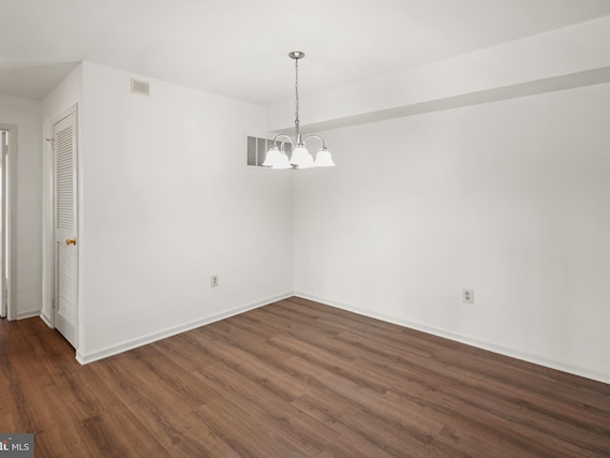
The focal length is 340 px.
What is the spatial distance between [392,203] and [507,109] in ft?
4.39

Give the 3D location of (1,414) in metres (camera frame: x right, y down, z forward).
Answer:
(-1.92, 1.17, 2.14)

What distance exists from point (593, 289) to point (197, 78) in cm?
382

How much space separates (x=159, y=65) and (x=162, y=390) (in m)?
2.64

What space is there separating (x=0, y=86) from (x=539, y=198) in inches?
202

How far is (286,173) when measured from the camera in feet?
15.4

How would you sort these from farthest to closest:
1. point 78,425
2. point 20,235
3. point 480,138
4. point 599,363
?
1. point 20,235
2. point 480,138
3. point 599,363
4. point 78,425

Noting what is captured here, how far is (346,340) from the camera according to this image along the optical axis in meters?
3.35

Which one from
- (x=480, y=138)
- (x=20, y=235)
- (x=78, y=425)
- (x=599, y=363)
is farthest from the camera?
(x=20, y=235)

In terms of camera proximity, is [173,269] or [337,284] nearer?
[173,269]

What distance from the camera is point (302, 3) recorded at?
2059mm

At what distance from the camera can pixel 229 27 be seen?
2.33m

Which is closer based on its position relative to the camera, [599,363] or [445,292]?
[599,363]

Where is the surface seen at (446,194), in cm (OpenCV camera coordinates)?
(139, -33, 336)

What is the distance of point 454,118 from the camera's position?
10.7 ft

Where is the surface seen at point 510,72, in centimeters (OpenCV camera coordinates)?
(155, -118, 259)

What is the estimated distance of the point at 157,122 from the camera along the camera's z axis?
3.27 m

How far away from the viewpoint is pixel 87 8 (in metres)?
2.06

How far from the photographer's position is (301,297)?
4742 millimetres

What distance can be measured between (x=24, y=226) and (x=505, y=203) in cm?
504

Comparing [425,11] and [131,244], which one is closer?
[425,11]

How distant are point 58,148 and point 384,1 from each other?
331cm

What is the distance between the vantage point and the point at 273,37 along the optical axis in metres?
2.47
